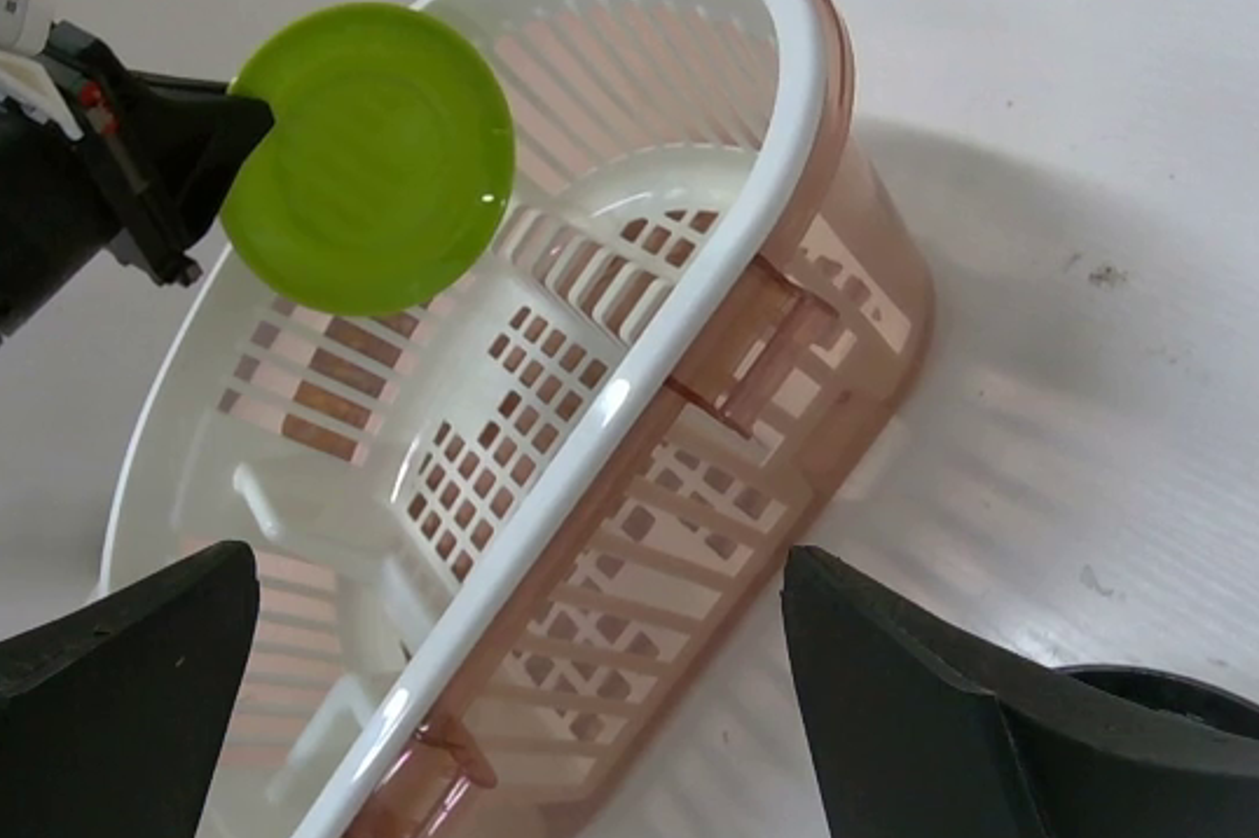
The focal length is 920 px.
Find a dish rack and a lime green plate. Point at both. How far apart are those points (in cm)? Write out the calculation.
Dish rack: pixel (628, 492), depth: about 28.1 cm
Lime green plate: pixel (373, 195), depth: about 46.2 cm
Gap across the image: about 18.0 cm
Depth gap = 46.2 - 28.1 = 18.1 cm
Distance = sqrt(gap across the image^2 + depth gap^2) = sqrt(18.0^2 + 18.1^2) = 25.5 cm
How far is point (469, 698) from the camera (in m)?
0.292
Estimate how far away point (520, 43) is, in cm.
44.4
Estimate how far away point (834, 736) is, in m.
0.120
